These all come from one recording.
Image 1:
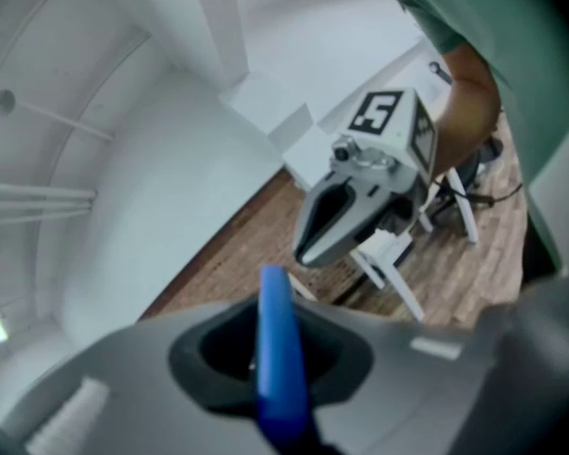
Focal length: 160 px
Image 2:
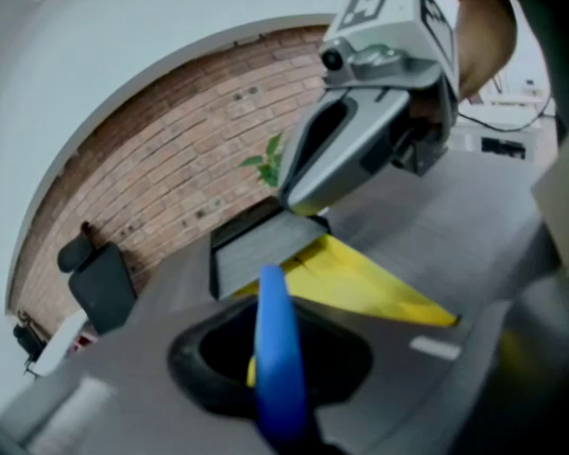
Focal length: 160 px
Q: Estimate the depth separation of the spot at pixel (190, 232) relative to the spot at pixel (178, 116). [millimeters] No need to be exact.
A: 185
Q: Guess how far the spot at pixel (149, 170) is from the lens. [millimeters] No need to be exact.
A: 482
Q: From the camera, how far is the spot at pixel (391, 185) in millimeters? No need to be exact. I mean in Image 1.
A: 125
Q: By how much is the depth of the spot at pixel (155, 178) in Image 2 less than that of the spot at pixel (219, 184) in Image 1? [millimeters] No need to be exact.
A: 677
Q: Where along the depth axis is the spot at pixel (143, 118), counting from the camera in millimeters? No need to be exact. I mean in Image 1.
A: 999
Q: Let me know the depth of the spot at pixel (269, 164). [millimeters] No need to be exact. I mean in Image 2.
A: 351
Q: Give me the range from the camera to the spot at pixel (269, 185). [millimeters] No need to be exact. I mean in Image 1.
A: 1350
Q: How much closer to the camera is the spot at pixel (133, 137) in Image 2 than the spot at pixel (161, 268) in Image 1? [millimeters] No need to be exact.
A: 805
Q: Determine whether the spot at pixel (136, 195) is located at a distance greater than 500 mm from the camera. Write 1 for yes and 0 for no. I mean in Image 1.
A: 1
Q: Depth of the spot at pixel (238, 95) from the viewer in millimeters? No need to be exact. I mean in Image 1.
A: 907
